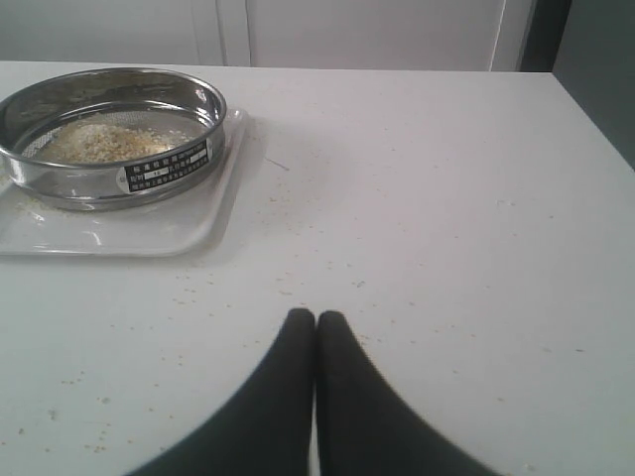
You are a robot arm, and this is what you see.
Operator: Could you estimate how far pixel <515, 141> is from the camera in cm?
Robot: 52.3cm.
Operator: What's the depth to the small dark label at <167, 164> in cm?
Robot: 41.5cm.
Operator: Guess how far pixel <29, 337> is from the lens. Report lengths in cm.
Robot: 32.3cm.
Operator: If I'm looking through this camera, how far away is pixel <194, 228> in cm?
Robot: 41.0cm.
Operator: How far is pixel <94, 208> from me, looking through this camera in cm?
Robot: 41.6cm.
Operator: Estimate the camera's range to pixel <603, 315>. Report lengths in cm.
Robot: 33.0cm.
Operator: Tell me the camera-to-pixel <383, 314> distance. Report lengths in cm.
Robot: 33.3cm.
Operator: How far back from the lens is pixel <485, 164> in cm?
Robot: 48.7cm.
